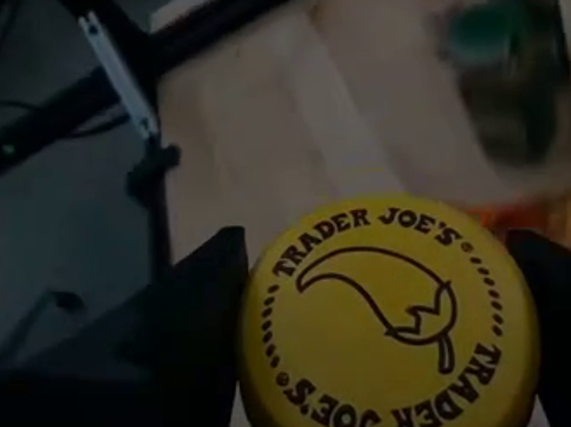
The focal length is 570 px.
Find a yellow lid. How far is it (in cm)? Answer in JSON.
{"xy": [389, 325], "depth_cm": 8.4}
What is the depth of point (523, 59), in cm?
31.7
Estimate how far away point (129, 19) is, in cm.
65.3
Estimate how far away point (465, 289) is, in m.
0.087
